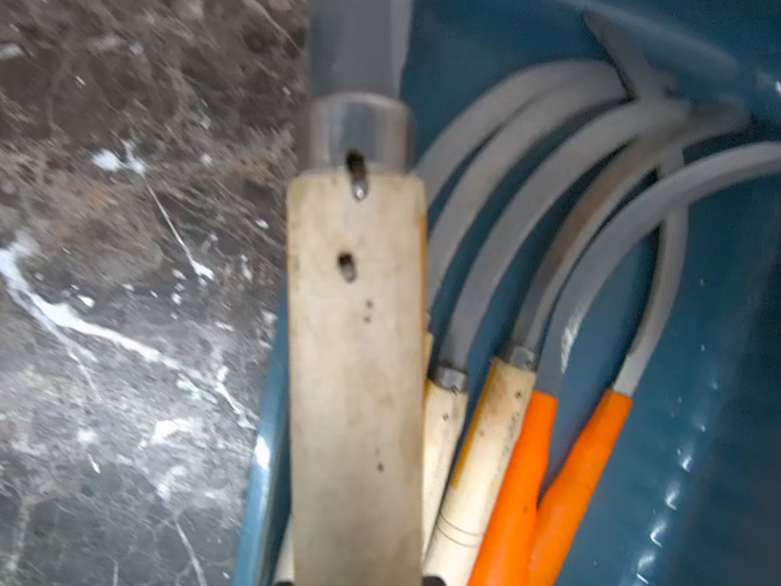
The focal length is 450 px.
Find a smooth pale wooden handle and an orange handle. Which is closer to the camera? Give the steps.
Smooth pale wooden handle: pixel (355, 244), depth: about 6.0 cm
Orange handle: pixel (570, 492), depth: about 22.9 cm
Depths: 6.0 < 22.9
Closer to the camera: smooth pale wooden handle
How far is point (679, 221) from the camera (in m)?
0.21
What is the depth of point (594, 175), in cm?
21.0
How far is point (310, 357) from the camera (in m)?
0.07
